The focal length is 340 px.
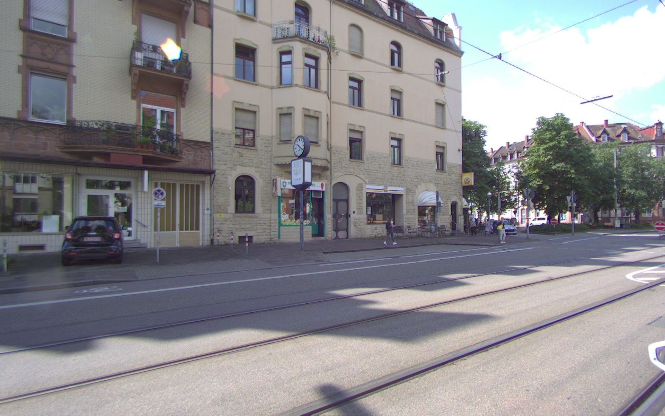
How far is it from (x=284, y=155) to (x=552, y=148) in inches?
1352

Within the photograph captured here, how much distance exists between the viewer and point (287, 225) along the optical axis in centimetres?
1975

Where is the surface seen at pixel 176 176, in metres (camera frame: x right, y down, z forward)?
(-7.67, -1.59, 16.53)

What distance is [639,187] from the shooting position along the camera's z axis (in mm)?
46821

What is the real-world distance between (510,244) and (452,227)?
881 cm

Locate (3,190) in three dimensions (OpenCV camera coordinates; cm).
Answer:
(-1523, -91, 1567)

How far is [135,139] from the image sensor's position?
48.7 feet

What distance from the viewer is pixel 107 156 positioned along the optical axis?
1420 centimetres

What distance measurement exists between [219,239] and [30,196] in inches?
388

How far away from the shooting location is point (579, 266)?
10.00 meters

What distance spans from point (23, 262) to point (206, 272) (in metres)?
5.83

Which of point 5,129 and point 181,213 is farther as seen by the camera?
point 181,213

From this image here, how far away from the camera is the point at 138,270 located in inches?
406

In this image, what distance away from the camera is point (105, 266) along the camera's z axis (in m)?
10.6

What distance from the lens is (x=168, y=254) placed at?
1305 centimetres

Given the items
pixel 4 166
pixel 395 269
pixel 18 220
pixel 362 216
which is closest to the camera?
pixel 395 269

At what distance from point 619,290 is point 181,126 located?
1741 cm

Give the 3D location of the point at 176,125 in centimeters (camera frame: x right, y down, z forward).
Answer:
(-773, -396, 1657)

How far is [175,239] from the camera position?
16.7 meters

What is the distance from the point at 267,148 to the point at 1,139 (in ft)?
35.8

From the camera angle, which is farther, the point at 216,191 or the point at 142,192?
the point at 216,191

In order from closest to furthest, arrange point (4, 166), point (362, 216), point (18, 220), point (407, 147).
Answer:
point (4, 166), point (18, 220), point (362, 216), point (407, 147)
